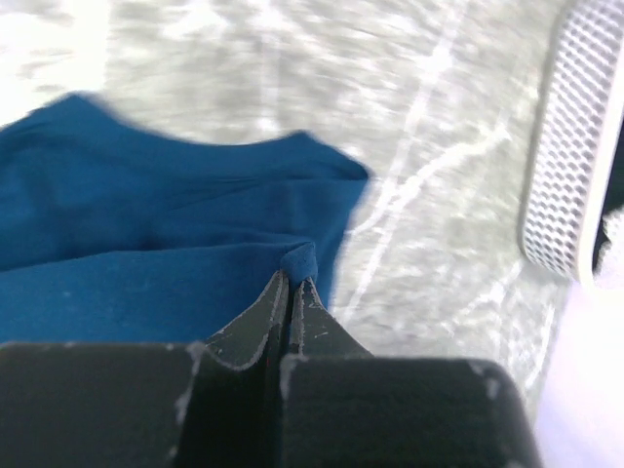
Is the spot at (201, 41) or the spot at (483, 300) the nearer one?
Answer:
The spot at (201, 41).
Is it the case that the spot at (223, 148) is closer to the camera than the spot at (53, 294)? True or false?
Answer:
False.
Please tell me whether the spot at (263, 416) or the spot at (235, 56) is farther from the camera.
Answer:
The spot at (235, 56).
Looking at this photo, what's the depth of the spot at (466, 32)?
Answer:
35.3 cm.
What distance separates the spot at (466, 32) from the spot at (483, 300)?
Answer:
29.1 cm.
